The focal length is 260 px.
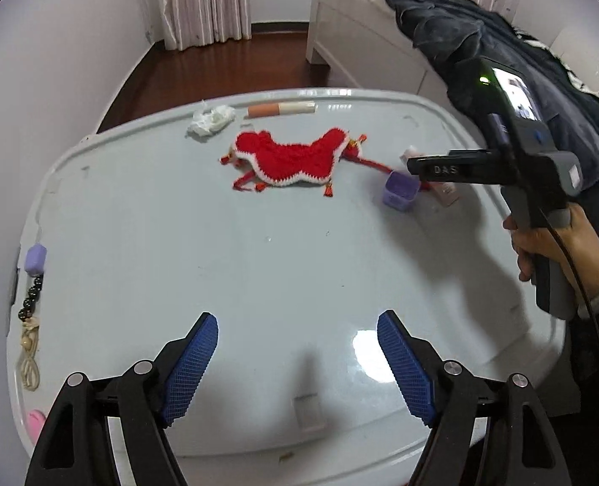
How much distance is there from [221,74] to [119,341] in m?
1.33

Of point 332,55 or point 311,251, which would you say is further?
point 332,55

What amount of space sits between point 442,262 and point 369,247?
0.246ft

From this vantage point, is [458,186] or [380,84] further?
[380,84]

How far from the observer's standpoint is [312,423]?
14.8 centimetres

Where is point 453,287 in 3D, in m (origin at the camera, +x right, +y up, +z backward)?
(0.140, -0.039, -0.204)

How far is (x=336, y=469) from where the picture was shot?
12.9 centimetres

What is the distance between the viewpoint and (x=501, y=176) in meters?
0.14

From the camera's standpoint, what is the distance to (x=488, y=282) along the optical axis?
208 millimetres

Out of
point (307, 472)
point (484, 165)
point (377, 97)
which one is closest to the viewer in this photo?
point (307, 472)

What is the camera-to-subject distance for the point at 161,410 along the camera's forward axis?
55 millimetres

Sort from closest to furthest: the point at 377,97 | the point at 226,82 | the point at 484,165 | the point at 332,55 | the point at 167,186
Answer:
the point at 484,165
the point at 167,186
the point at 377,97
the point at 332,55
the point at 226,82

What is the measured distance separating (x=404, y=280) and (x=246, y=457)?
0.19 m

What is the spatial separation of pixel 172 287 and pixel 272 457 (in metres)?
0.15

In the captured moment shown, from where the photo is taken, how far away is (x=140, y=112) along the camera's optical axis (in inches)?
35.81

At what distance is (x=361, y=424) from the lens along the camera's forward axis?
0.15 meters

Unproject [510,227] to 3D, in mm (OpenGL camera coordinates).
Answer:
(185, 15, -172)

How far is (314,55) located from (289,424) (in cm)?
141.3

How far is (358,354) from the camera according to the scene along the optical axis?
0.17 m

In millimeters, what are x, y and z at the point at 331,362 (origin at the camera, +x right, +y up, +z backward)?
(23, -85, -171)

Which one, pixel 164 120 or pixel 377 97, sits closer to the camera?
pixel 164 120

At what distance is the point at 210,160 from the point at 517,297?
361 millimetres

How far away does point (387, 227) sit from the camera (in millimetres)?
230
